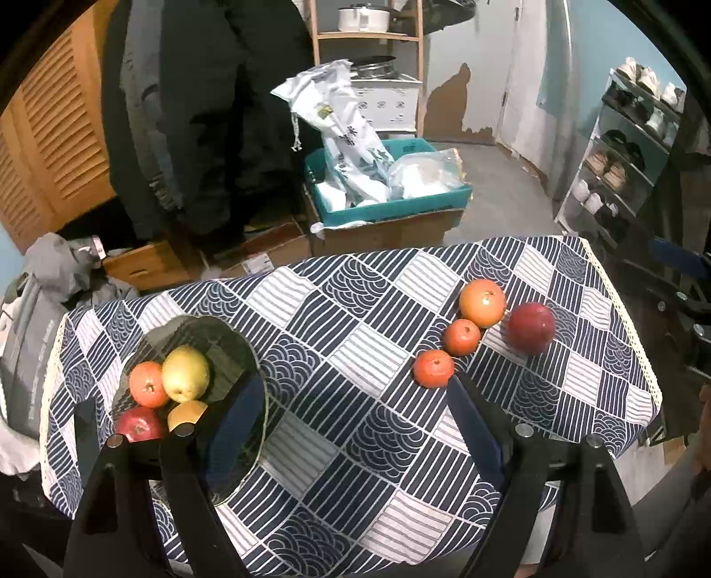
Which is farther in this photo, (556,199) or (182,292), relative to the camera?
(556,199)

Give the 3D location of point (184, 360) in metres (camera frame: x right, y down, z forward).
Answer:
(-0.195, 0.070, 0.265)

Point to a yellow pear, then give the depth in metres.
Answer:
(185, 375), 0.256 metres

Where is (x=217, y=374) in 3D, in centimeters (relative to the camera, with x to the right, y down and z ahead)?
(-17.5, 9.7, 31.2)

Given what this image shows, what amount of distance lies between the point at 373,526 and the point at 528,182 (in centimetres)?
172.5

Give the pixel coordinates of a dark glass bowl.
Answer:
[231, 342]

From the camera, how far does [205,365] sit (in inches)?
11.23

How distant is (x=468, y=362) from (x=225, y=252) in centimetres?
69.9

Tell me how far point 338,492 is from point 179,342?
0.906 ft

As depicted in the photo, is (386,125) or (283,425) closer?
(283,425)

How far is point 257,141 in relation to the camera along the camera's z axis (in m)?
0.507

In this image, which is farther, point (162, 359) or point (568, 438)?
point (162, 359)

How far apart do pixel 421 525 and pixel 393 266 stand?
32.9 centimetres

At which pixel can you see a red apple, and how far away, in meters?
(531, 328), 0.289 meters

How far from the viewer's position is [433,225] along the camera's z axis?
0.604 metres

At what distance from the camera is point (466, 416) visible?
0.087m

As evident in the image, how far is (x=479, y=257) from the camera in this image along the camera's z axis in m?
0.391

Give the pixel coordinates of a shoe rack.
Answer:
[630, 155]

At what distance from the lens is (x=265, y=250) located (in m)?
0.712

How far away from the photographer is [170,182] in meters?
0.441

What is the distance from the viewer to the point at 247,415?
90mm

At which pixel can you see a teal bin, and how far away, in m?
(391, 200), 0.563 m
